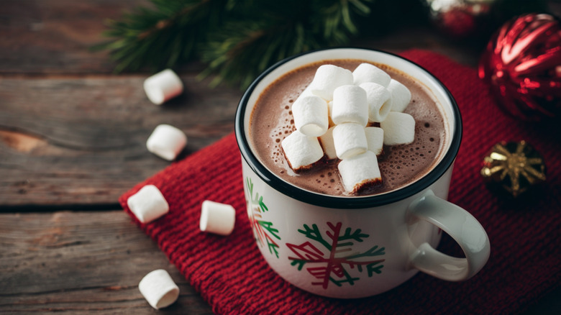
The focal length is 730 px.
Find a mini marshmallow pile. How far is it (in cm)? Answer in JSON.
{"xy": [349, 122], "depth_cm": 30.1}
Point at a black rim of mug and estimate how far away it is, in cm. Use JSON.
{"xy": [344, 198], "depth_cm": 28.8}
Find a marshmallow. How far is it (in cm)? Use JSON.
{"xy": [359, 172], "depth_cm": 29.8}
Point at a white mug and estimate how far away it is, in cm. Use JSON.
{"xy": [358, 223], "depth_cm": 29.8}
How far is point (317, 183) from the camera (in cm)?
31.0
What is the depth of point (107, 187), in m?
0.417
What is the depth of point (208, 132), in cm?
44.9
